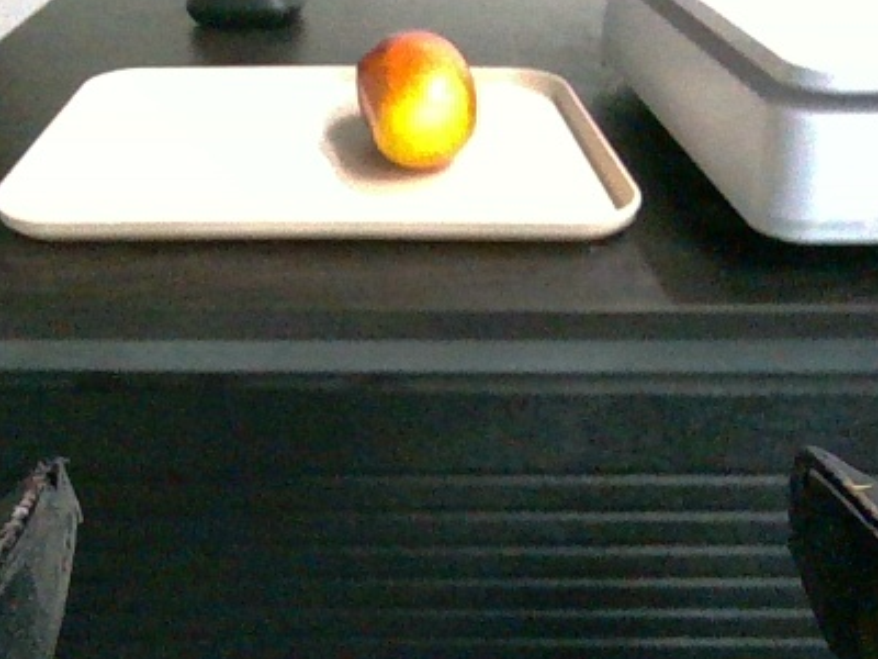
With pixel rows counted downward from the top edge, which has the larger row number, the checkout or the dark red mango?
The checkout.
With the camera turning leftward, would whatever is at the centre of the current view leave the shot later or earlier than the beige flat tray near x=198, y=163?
Earlier.
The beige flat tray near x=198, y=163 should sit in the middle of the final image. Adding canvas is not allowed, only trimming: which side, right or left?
Right.
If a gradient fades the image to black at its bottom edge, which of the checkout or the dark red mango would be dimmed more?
The checkout.
